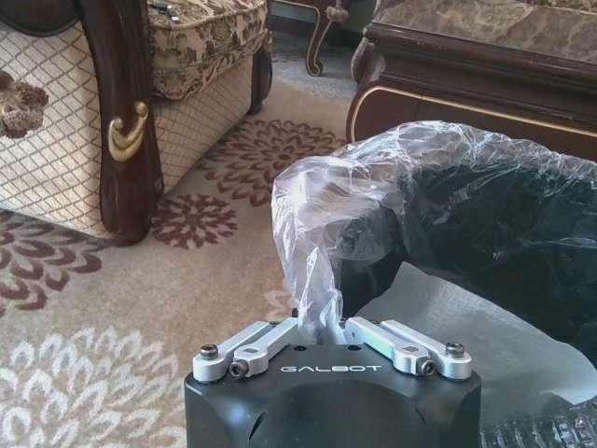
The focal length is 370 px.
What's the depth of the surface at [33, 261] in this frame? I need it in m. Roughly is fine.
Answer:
0.77 meters
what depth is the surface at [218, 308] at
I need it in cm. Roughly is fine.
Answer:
75 centimeters
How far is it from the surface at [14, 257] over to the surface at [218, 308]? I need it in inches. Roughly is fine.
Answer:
18 inches
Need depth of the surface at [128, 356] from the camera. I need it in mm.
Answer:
643 millimeters
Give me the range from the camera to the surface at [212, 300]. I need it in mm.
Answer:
760 millimeters
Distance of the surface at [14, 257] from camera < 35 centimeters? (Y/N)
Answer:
N
